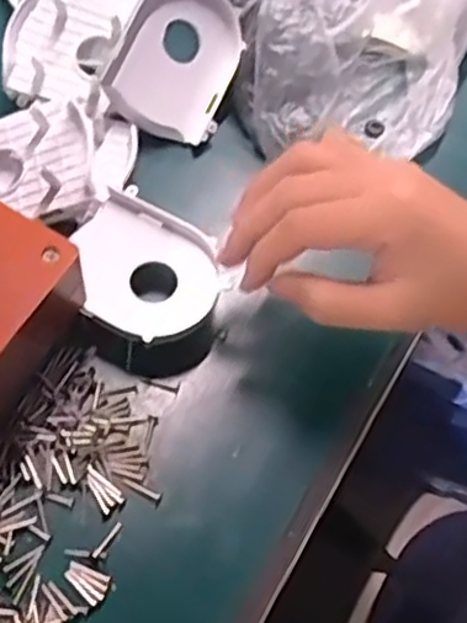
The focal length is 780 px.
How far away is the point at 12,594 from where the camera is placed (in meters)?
0.32

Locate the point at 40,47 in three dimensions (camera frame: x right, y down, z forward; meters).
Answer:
(-0.108, -0.147, 0.429)

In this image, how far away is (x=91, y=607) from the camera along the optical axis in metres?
0.33

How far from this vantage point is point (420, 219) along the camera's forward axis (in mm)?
302

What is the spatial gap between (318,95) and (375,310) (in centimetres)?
15.7

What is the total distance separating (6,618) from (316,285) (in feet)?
0.61

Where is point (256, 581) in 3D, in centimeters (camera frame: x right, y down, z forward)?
(1.0, 11.7, 34.3)

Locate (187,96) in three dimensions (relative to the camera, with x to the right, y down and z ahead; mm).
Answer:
(-26, -120, 435)

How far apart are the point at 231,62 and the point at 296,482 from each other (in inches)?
9.19

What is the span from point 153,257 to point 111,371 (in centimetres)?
5.9

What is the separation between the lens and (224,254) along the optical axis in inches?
13.82

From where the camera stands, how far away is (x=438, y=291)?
1.025 ft

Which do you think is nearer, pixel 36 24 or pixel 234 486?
pixel 234 486

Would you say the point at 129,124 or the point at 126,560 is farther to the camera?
the point at 129,124

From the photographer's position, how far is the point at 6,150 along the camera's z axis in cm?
40.3

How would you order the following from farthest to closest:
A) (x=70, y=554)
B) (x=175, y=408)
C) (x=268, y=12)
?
(x=268, y=12) → (x=175, y=408) → (x=70, y=554)

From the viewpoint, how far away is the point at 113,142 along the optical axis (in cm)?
42.6

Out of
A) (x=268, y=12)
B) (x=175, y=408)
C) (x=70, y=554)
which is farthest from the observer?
(x=268, y=12)

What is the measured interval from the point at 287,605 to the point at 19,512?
265 millimetres

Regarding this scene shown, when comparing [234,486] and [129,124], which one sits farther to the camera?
[129,124]

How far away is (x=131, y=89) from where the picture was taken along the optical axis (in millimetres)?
419

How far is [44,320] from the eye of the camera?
393mm

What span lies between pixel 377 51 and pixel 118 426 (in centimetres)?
27.5
